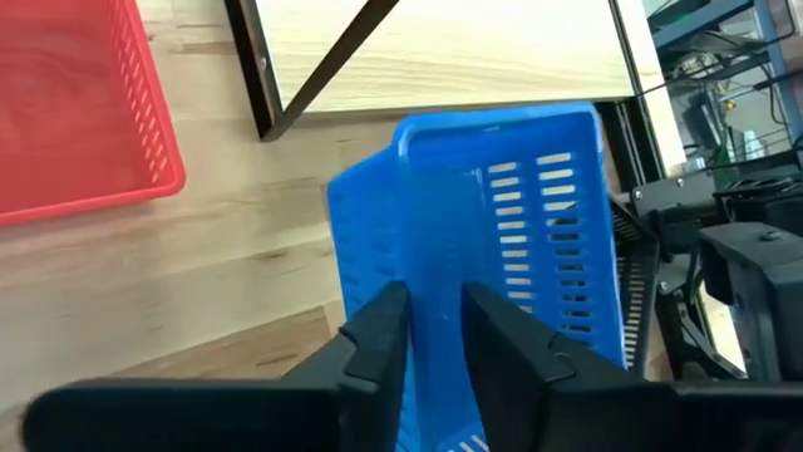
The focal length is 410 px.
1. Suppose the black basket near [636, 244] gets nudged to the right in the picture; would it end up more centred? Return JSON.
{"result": "no"}
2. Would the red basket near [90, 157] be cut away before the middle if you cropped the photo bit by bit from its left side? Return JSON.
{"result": "yes"}
